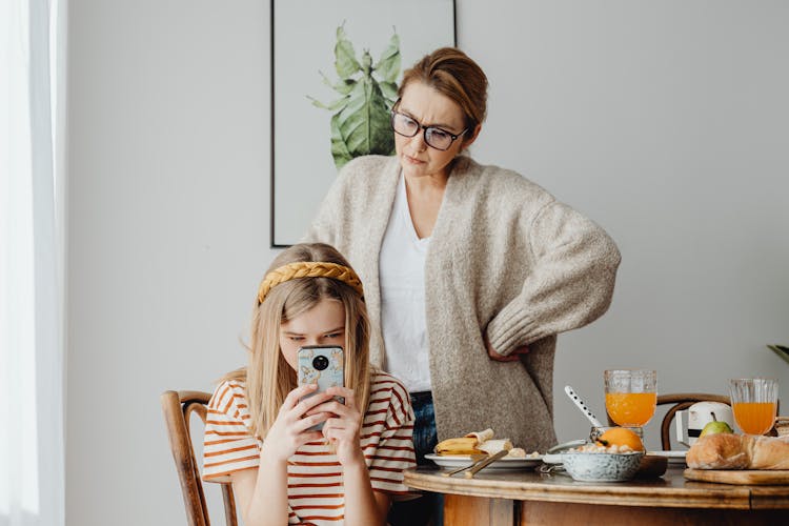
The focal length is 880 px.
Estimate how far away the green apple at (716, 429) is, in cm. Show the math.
Edge pixels: (700, 433), (733, 430)
Actual size ≈ 4.7 cm
Size in pixels = √((733 - 700)² + (433 - 430)²) = 33 px
Depth = focal length × actual size / size in pixels = 880 × 4.7 / 33 = 125.3 cm
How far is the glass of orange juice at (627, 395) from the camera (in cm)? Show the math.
Edge pixels: (630, 369), (630, 427)
Actual size ≈ 9.4 cm
Size in pixels = 427 - 369 = 58 px
Depth = focal length × actual size / size in pixels = 880 × 9.4 / 58 = 142.6 cm
